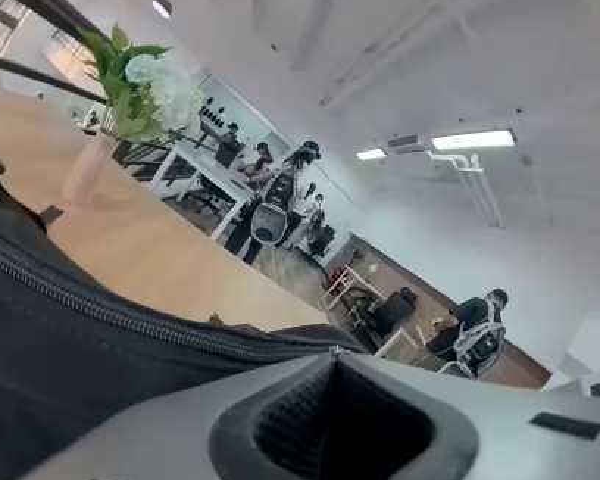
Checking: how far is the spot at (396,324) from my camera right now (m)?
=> About 3.07 metres
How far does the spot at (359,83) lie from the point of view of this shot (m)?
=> About 3.42 metres
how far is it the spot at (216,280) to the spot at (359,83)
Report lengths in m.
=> About 4.30 metres
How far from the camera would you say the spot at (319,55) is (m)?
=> About 3.70 metres
